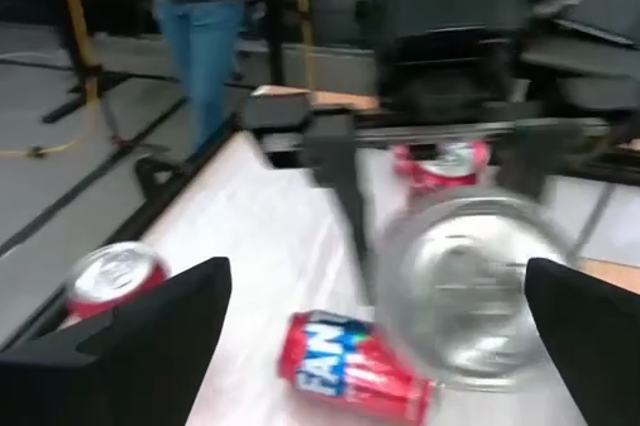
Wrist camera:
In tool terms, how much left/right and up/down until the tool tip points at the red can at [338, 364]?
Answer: 0.010 metres left and 0.156 metres down
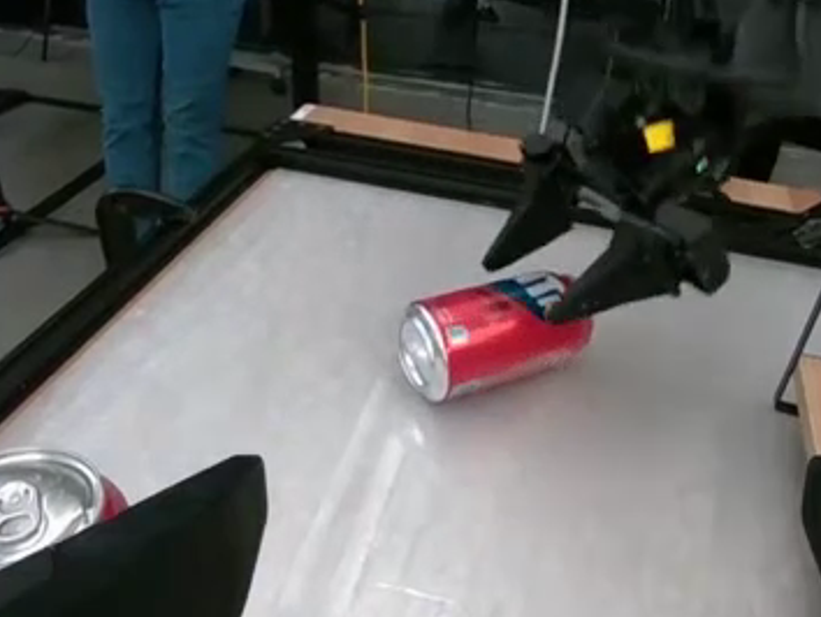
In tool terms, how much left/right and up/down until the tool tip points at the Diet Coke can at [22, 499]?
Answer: 0.155 metres left and 0.074 metres down
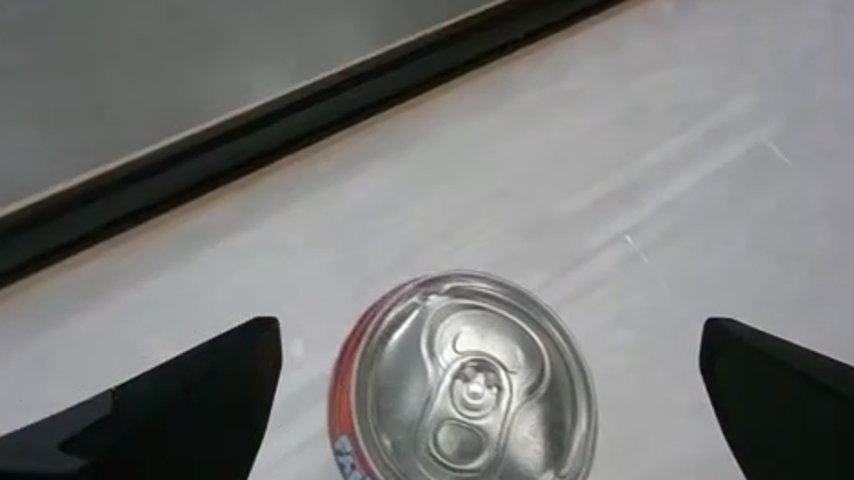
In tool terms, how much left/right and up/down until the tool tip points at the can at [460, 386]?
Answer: 0.004 metres left and 0.016 metres down
